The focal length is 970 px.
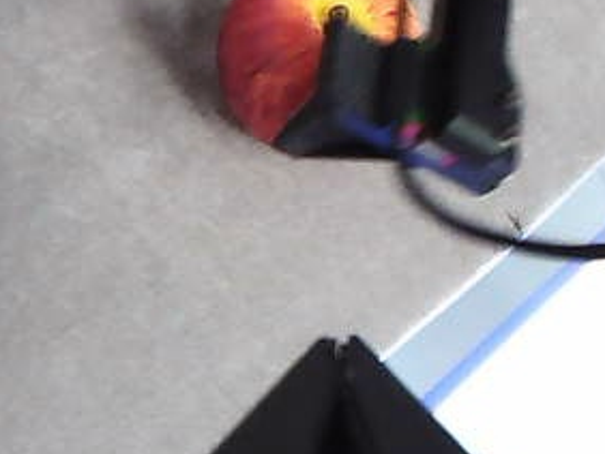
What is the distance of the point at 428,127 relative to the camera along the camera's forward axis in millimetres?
264

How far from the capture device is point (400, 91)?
0.876 feet

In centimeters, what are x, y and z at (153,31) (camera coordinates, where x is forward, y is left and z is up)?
(37.0, 5.7, 7.5)

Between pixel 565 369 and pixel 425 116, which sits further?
pixel 565 369

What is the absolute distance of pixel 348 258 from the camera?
385 millimetres

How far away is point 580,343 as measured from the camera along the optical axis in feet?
1.403

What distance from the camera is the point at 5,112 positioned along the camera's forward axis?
0.339 meters

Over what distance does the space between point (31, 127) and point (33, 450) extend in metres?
0.109

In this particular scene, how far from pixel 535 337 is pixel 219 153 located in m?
0.159

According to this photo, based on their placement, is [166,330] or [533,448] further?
[533,448]

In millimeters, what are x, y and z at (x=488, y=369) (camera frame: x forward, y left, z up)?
(405, -77, -59)

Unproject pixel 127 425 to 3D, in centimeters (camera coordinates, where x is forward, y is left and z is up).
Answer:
(33.2, 5.8, -6.6)

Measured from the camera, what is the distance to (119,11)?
36.6cm

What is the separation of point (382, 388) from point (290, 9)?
252 millimetres

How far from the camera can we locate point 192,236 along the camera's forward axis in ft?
1.176

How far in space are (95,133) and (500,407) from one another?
0.643 ft

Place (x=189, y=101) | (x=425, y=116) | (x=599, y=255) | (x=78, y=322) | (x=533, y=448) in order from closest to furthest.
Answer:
(x=425, y=116) → (x=78, y=322) → (x=189, y=101) → (x=533, y=448) → (x=599, y=255)

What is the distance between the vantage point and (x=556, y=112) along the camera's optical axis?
45.3 centimetres

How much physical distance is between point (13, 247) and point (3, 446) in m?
0.064

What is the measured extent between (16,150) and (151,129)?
49 millimetres

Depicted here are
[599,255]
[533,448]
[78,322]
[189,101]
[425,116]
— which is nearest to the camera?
[425,116]

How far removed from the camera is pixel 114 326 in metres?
0.338

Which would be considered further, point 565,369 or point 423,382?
point 565,369
